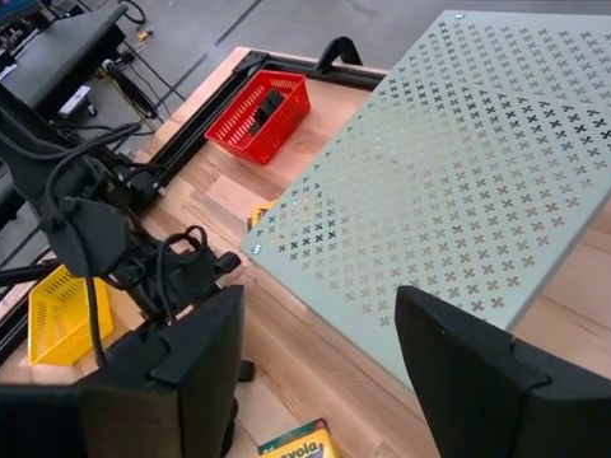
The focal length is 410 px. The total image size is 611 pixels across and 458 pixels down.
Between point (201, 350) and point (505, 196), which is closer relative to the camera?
point (201, 350)

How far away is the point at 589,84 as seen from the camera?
303 millimetres

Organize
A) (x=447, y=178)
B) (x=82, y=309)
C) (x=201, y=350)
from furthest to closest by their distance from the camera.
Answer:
(x=82, y=309), (x=447, y=178), (x=201, y=350)

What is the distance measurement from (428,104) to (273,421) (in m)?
0.334

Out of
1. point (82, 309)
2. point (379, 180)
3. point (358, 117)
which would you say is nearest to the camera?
point (379, 180)

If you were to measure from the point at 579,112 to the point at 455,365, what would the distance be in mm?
290

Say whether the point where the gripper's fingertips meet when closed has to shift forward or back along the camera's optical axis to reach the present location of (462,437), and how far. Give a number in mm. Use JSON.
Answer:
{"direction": "back", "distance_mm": 33}

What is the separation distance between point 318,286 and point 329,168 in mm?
118

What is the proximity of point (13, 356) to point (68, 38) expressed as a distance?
863mm

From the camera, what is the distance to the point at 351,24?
8.094ft

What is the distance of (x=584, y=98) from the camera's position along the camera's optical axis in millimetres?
299

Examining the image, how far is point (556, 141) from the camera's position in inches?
11.46

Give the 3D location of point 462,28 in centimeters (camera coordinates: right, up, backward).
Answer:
(14.7, 18.8, -39.6)

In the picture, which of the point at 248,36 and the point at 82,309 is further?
the point at 248,36

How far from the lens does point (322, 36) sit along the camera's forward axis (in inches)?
100.53

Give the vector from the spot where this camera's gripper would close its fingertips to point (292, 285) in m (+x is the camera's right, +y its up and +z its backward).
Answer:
(-0.015, -0.025, -0.213)

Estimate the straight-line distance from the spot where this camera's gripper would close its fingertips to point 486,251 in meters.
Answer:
0.195

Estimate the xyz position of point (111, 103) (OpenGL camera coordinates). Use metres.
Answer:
(-1.550, 1.000, -3.214)

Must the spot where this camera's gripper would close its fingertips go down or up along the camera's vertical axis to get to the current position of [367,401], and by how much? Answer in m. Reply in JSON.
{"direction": "down", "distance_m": 0.140}

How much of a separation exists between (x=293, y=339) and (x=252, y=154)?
0.286 metres

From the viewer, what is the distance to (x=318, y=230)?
0.340 m

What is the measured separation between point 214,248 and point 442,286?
1.270 ft

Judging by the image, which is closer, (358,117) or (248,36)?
(358,117)

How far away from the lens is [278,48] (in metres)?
2.711

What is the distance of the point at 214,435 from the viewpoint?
0.077m

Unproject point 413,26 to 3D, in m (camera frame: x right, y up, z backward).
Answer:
(0.559, 1.060, -2.195)

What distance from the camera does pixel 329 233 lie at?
334 mm
